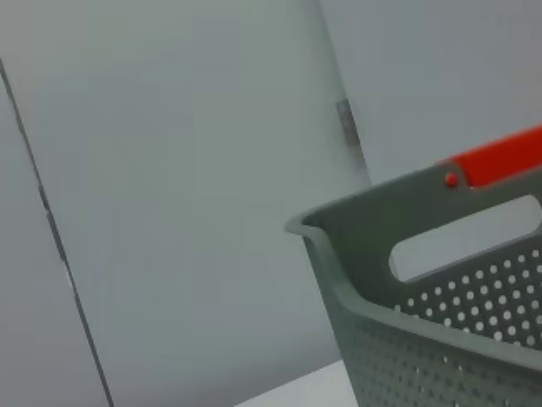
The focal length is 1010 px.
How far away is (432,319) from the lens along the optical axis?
2.120 feet

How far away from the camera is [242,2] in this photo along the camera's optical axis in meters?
0.939

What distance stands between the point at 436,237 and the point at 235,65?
241mm

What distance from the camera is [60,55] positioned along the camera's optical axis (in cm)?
89.7

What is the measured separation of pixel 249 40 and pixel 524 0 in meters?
0.293

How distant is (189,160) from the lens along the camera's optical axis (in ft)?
3.070

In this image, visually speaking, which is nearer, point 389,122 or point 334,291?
point 334,291

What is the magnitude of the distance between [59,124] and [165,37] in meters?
0.127

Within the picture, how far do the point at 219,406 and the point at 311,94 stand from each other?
1.012 feet

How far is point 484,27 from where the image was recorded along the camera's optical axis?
0.770 metres

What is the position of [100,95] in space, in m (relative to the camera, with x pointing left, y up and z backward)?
(0.155, 0.098, -0.909)

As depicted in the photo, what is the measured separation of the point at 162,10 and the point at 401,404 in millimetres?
513

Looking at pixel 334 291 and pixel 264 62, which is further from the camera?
pixel 264 62

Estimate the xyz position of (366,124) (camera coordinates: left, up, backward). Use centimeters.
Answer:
(-8.8, 7.4, -94.5)

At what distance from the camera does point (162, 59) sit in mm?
923

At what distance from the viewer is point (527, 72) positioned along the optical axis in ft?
2.452

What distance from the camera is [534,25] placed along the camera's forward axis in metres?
0.728

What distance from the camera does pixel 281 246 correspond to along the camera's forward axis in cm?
96.6

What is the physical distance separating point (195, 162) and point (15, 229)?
0.176 meters

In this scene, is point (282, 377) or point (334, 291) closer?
point (334, 291)

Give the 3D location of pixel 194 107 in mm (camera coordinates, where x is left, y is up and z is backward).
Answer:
(71, 89, -934)
